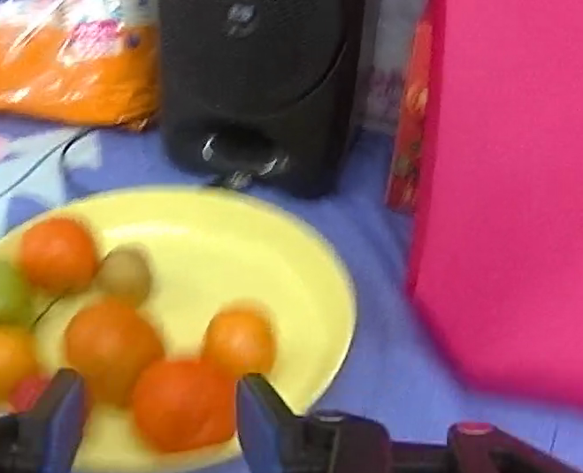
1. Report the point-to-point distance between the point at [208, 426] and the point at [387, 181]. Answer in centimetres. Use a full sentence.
The distance separating the point at [208, 426] and the point at [387, 181] is roughly 26.8cm.
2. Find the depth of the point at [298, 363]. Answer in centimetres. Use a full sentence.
The estimated depth of the point at [298, 363] from the camera is 30.1cm.
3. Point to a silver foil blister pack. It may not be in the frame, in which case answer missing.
missing
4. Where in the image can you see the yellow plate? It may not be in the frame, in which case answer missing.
[314, 270]
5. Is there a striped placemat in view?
no
